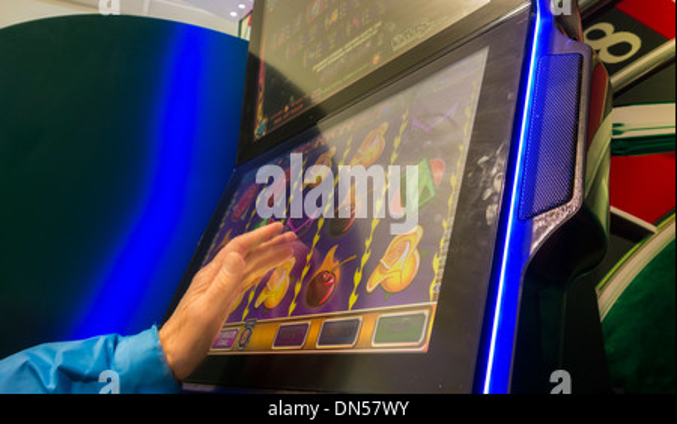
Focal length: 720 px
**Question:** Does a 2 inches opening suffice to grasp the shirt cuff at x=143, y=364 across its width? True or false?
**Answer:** false

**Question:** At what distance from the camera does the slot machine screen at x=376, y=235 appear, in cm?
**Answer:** roughly 86.4 centimeters

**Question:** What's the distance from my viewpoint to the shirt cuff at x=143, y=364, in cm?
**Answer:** roughly 94.4 centimeters

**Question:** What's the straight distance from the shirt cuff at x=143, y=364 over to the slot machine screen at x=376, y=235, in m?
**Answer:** roughly 0.356 meters

